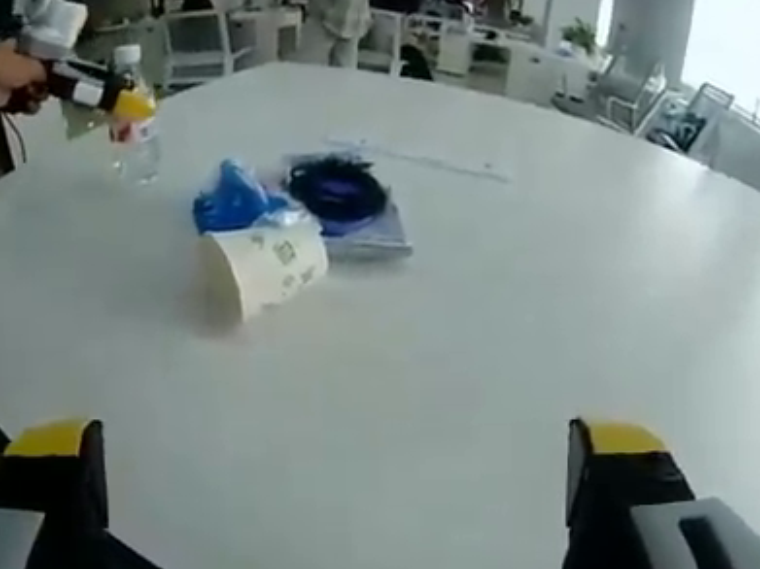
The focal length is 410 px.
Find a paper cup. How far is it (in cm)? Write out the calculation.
Pixel: (255, 267)
Edge pixels: (260, 229), (270, 306)
Size in pixels = √((270 − 260)² + (306 − 229)²) = 78 px
Physical size ≈ 5.8 cm
Depth = focal length × physical size ÷ size in pixels = 410 × 5.8 ÷ 78 = 30.5 cm
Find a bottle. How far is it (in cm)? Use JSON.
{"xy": [135, 131], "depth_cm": 42.6}
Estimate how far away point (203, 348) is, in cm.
28.5
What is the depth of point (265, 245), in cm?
29.9
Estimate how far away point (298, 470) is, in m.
0.212
